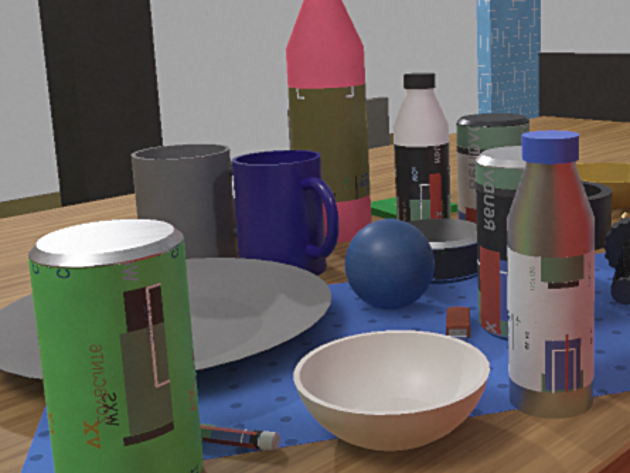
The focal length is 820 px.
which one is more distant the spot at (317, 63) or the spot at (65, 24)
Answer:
spot at (65, 24)
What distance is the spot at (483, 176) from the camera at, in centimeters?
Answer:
52.1
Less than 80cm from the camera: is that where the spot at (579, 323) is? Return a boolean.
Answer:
True
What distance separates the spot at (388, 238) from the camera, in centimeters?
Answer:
58.1
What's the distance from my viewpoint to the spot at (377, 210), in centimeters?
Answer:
88.7
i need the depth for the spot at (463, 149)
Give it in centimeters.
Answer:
79.9
